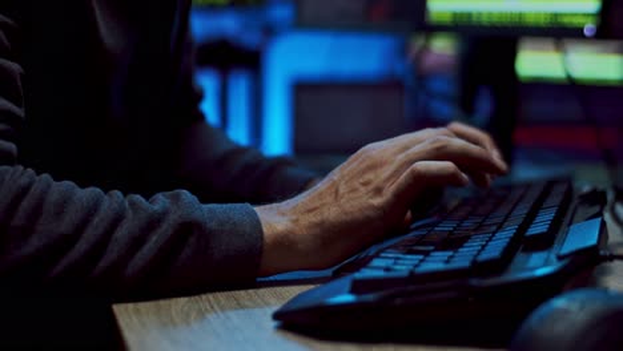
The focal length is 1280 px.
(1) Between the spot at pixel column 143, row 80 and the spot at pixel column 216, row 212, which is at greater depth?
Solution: the spot at pixel column 143, row 80
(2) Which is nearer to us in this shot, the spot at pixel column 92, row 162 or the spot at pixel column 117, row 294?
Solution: the spot at pixel column 117, row 294
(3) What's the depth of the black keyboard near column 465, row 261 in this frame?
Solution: 31.5 inches
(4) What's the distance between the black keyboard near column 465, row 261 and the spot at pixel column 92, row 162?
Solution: 17.8 inches
